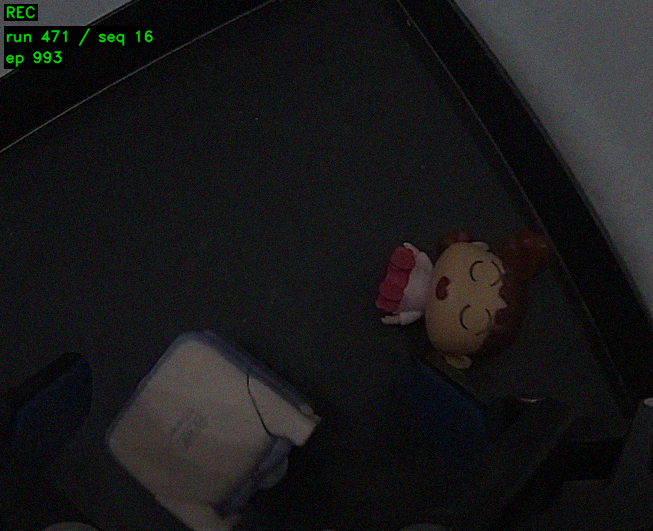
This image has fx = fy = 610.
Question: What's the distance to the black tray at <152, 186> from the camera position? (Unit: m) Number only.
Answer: 0.201

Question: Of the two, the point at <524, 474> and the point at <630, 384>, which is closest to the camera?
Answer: point at <524, 474>

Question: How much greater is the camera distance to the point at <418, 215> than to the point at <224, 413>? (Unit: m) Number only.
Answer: 0.064

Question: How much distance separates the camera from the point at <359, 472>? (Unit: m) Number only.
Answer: 0.174

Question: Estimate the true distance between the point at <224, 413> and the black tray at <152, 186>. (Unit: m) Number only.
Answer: 0.102

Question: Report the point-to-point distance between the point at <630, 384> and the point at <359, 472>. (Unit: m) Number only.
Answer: 0.087

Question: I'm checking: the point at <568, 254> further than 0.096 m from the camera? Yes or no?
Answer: Yes.

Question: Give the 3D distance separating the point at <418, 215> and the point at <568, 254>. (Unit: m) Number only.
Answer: 0.049

